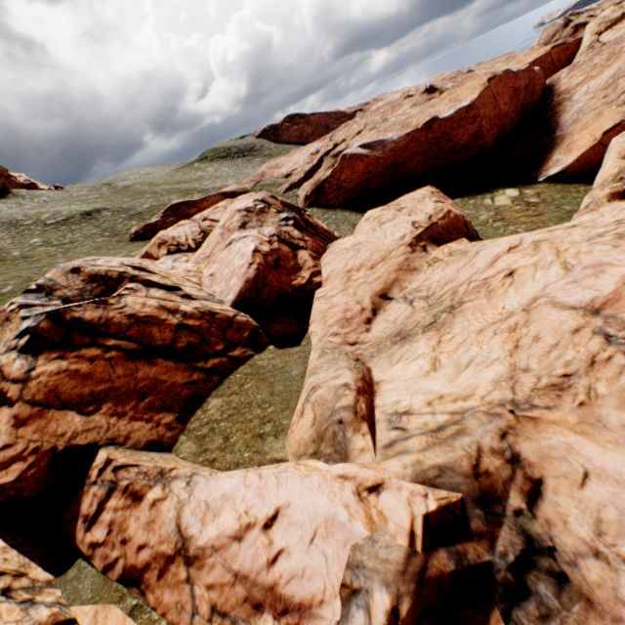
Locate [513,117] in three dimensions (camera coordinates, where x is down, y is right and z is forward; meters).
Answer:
(-26.92, 27.73, 43.19)

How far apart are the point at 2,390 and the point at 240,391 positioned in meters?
10.0

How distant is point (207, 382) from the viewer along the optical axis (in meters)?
16.8

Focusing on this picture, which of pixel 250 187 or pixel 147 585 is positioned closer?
pixel 147 585

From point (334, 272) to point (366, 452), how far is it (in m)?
13.5

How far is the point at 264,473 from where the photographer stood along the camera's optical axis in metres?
11.5

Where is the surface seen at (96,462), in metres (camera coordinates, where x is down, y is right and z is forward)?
(6.12, -8.84, 12.77)

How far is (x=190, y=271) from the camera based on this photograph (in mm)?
25469

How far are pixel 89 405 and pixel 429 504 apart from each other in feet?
46.6

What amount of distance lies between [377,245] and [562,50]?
2490 inches

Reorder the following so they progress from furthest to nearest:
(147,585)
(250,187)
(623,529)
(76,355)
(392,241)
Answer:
(250,187) → (392,241) → (76,355) → (147,585) → (623,529)

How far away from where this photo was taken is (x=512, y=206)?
30219 millimetres

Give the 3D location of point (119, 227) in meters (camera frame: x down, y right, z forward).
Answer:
(-11.77, -26.56, 43.03)

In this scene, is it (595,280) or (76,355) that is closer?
(595,280)

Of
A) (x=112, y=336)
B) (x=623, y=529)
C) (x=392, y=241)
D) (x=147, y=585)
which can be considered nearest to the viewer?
(x=623, y=529)

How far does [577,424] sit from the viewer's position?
981 centimetres

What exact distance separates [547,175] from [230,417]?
38.9m

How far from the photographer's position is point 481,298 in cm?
1455

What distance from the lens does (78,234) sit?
41.6 metres

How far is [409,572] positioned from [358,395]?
5873mm

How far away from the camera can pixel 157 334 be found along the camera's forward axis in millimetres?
16734

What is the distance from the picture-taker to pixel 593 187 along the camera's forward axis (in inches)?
1029

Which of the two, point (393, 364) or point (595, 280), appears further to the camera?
point (393, 364)
